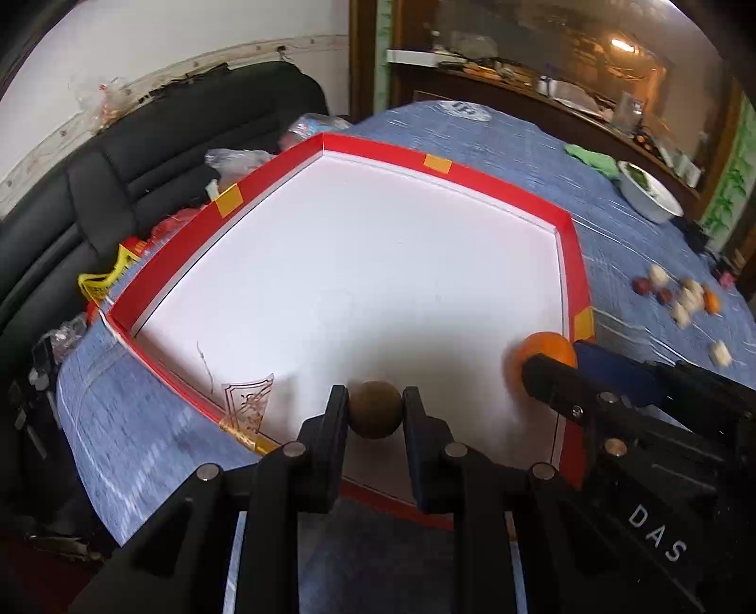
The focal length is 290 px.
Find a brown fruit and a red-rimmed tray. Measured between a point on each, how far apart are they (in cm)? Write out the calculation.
Brown fruit: pixel (374, 409), depth ~ 10.2 cm
Red-rimmed tray: pixel (511, 191), depth ~ 21.8 cm
Difference across the image ~ 18.7 cm
Depth difference = 21.8 - 10.2 = 11.6 cm
Straight-line distance = sqrt(difference across the image**2 + depth difference**2) = sqrt(18.7**2 + 11.6**2) = 22.0 cm
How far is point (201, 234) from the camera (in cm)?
17.4
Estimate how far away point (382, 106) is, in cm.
108.1
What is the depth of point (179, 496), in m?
0.051
